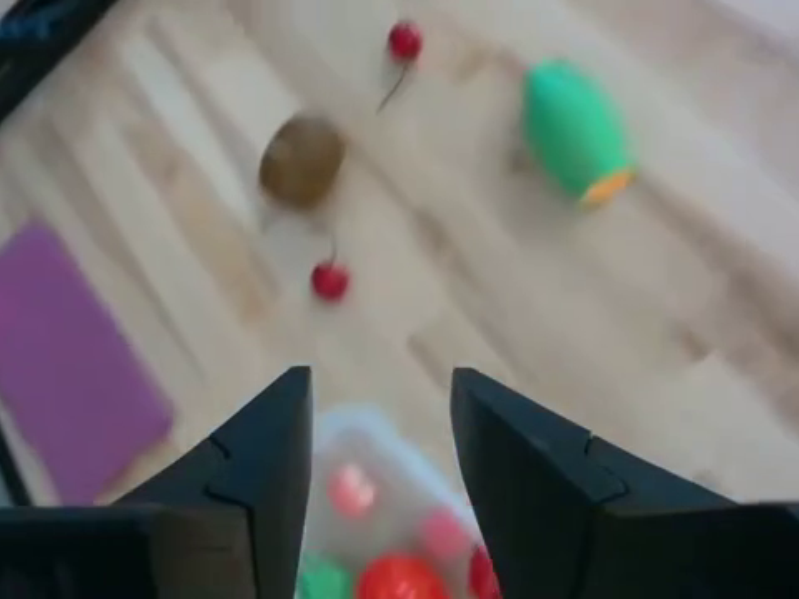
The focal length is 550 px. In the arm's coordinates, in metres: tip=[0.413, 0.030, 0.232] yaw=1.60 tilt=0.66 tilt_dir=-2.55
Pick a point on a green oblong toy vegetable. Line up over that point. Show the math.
Green oblong toy vegetable: at (573, 125)
Spot straight below the gripper: (514, 399)
Error right in the image ~ 0.044 m
Error up in the image ~ 0.152 m
Image right, in the arm's axes = (cos(yaw), sin(yaw)) = (cos(1.60), sin(1.60)) = (-0.029, 1.000)
Image up, in the arm's axes = (-sin(yaw), cos(yaw)) = (-1.000, -0.029)
Move = error right * image right + error up * image up = 0.044 * (-0.029, 1.000) + 0.152 * (-1.000, -0.029) = (-0.153, 0.040) m
Target = tip + move = (0.413, 0.030) + (-0.153, 0.040) = (0.260, 0.070) m
Distance to move = sqrt((-0.153)**2 + 0.040**2) = 0.158 m
Lined up already (within 0.02 m)? 0.158 >= 0.02, so no
